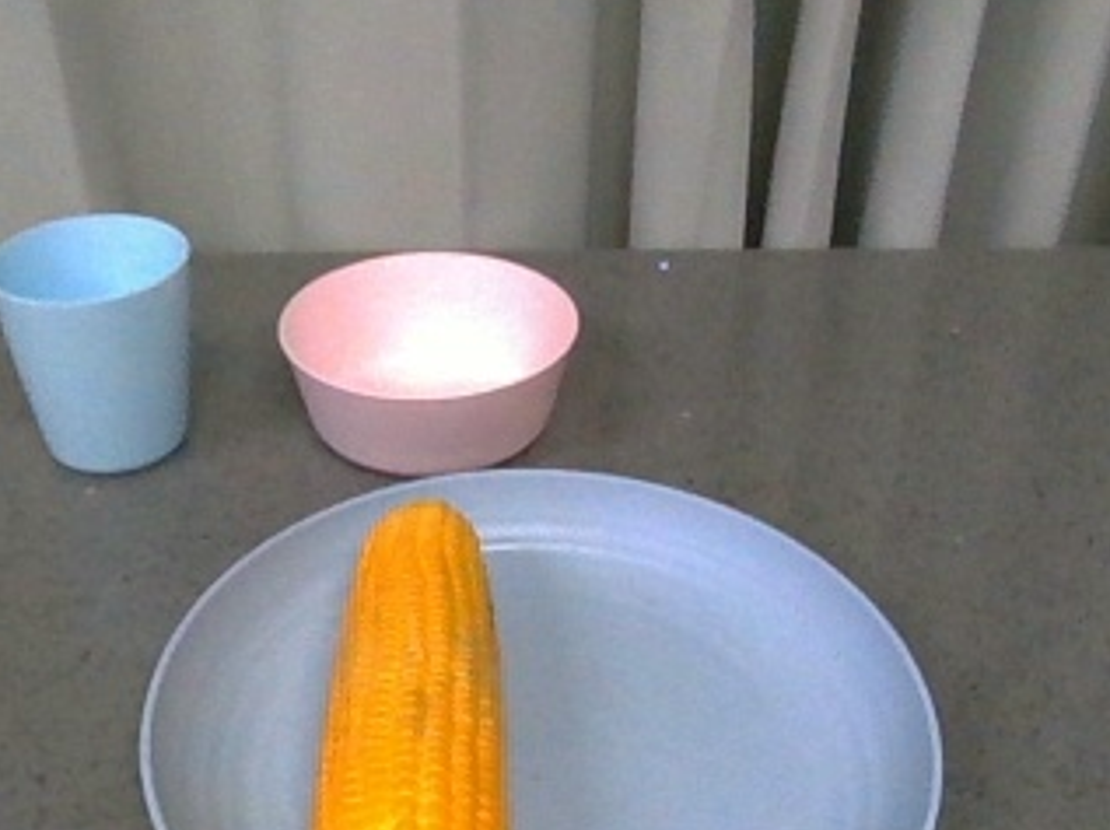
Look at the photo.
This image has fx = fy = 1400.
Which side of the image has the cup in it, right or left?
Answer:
left
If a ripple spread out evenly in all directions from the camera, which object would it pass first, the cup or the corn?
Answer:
the corn
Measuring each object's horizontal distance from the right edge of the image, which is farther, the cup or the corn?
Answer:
the cup
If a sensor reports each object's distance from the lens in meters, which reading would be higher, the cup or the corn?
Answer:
the cup
